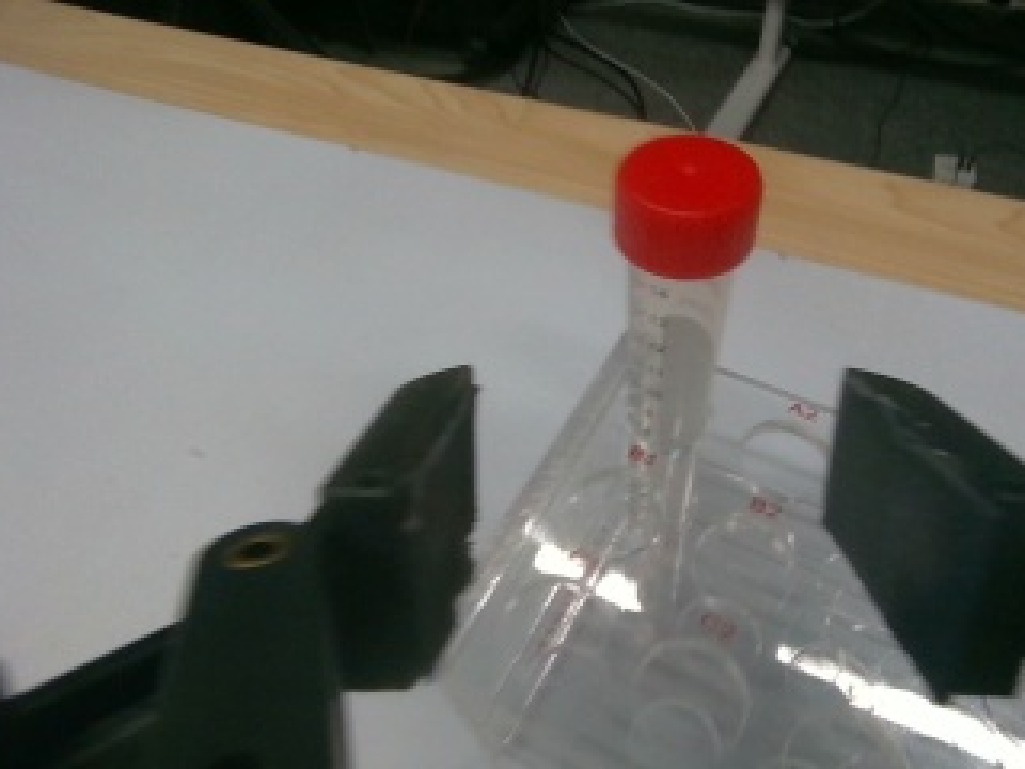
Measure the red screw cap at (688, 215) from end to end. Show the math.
Physical size ≈ 2.1 cm
Endpoints: (688, 136), (688, 277)
Size in pixels = 277 − 136 = 141 px
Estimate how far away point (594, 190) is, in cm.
33.1
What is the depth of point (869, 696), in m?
0.163
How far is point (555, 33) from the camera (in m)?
1.667
